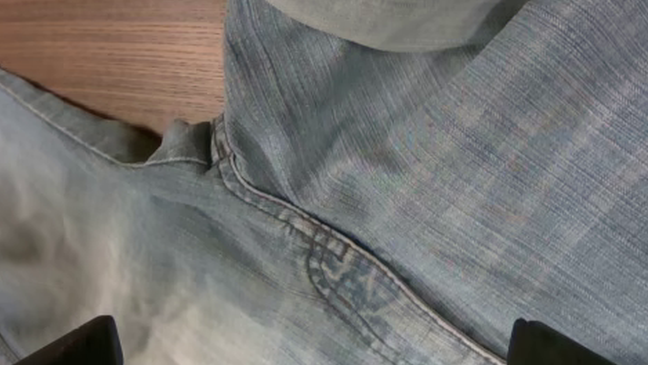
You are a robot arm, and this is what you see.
From the lens, pixel [546, 159] is about eighteen centimetres away.
In the real scene, pixel [546, 159] and pixel [413, 68] are separated by seven centimetres, point to point.
Between pixel [201, 80] and pixel [101, 184], the one more in the foreground is pixel [201, 80].
From the lens, pixel [37, 122] is about thirty-one centimetres away.
The distance from the camera to pixel [539, 144] comes out to eighteen centimetres.
